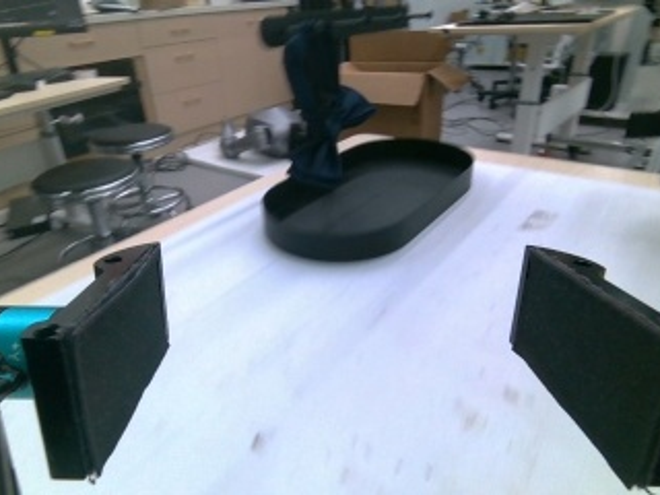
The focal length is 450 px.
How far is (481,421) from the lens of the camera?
249 millimetres

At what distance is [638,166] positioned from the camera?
6.743 ft

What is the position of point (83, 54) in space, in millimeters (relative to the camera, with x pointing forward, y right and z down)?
(2320, -1338, -1048)

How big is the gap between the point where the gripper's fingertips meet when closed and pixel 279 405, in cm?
17.2

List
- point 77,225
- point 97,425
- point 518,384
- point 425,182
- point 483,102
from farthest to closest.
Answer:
point 483,102, point 77,225, point 425,182, point 518,384, point 97,425

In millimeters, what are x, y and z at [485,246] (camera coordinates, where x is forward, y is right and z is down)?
(416, 140, -1)

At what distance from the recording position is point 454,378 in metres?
0.28

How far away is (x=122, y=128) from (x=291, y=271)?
1642 mm

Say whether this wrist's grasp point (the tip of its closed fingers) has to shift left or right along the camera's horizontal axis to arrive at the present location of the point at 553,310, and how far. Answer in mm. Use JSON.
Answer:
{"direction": "right", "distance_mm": 43}

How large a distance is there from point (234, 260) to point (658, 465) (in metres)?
0.36

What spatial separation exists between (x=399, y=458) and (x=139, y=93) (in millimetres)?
2920

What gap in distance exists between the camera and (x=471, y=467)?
22.6cm

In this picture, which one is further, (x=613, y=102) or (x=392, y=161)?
(x=613, y=102)

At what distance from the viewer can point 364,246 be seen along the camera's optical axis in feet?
1.28

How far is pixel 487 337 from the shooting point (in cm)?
30.9

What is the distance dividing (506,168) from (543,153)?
6.870 ft

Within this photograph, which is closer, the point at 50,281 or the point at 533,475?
the point at 533,475

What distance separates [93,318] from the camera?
6.5 centimetres

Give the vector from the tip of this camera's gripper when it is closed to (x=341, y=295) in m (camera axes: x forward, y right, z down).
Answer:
(0.241, 0.008, 0.031)

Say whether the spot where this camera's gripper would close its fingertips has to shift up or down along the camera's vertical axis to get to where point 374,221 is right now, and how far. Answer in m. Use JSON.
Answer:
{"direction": "up", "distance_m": 0.034}

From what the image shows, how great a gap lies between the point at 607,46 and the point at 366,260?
3263mm

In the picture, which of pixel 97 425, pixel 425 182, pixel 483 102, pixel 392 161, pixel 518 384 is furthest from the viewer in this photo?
pixel 483 102

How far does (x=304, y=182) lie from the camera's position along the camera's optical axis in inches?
19.64

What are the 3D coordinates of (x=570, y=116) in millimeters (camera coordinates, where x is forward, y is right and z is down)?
(2348, 1208, -661)

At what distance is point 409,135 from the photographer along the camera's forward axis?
6.866ft

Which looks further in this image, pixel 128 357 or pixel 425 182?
pixel 425 182

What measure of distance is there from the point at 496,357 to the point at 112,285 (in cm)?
26.7
